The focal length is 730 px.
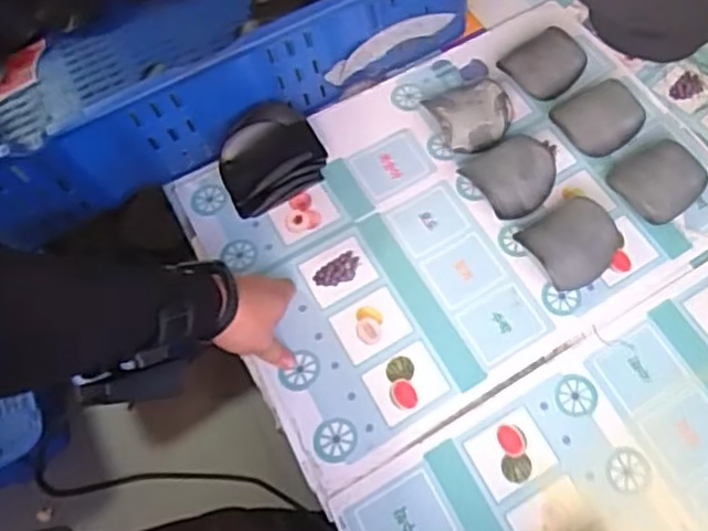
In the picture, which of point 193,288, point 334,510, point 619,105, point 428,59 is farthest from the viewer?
point 428,59

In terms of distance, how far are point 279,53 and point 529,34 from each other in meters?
0.341

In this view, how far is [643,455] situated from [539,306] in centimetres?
17.2

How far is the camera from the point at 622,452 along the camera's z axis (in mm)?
671

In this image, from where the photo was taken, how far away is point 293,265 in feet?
2.666

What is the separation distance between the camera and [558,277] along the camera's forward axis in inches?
28.46

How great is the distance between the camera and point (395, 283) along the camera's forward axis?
788mm

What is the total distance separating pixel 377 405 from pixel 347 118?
0.357m

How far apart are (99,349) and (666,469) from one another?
0.489 meters

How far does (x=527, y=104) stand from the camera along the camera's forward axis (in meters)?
0.856

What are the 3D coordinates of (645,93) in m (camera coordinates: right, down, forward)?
(0.351, -0.206, 0.826)

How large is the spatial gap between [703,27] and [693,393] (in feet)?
1.611

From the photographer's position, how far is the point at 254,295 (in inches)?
27.52

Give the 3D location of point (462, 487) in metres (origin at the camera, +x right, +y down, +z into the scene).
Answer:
(0.101, 0.200, 0.684)

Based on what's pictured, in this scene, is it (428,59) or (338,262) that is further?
(428,59)

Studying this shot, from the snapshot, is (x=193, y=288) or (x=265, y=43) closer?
(x=193, y=288)

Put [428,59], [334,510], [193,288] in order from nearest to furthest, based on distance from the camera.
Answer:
[193,288]
[334,510]
[428,59]

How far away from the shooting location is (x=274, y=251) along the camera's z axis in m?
0.829

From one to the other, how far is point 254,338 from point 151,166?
0.891 ft

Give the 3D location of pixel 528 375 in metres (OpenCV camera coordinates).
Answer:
(0.172, 0.108, 0.715)

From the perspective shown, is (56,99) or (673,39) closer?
(673,39)

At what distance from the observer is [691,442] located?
660 millimetres

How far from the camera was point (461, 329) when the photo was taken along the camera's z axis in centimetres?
74.8
